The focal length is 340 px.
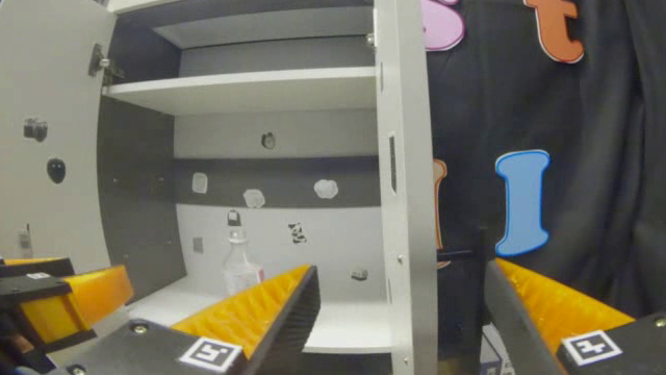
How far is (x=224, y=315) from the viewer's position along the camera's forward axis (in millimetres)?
115

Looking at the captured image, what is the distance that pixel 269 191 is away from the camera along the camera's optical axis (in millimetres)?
738

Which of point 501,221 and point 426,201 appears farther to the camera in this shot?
point 501,221

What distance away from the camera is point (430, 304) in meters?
0.179

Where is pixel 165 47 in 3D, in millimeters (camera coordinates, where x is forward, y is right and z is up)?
(620, -390, 322)

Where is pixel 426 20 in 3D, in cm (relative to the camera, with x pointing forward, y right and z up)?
(67.9, 21.2, 44.9)

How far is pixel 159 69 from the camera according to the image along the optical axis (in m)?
0.618

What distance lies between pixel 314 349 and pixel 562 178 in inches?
27.22

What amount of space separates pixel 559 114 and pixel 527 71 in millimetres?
147

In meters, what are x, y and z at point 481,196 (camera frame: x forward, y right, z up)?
(0.714, 0.336, -0.032)

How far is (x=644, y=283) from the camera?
1.950 ft

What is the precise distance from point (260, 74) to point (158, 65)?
13.96 inches

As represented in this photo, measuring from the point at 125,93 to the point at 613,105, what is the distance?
1.071 meters

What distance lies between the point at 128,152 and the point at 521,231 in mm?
880

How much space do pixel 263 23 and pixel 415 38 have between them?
1.640ft

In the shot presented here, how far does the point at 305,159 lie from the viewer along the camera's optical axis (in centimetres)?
72.7

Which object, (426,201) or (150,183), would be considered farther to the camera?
(150,183)

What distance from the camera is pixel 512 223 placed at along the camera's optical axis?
713 mm

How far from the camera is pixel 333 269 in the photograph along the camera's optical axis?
2.443 feet

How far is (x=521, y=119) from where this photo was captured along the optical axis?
676 mm

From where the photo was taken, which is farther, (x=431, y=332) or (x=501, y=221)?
(x=501, y=221)
